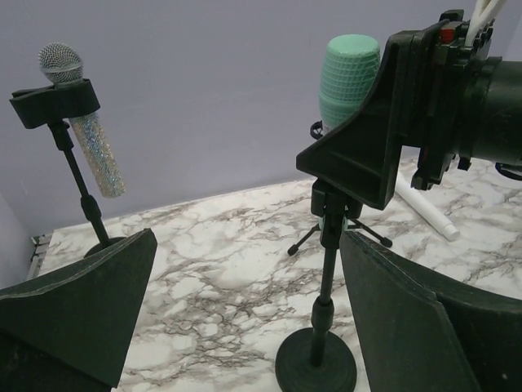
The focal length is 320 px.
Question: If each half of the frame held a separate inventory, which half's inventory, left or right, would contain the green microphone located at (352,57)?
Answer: right

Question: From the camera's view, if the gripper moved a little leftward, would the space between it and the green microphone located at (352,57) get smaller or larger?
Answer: larger

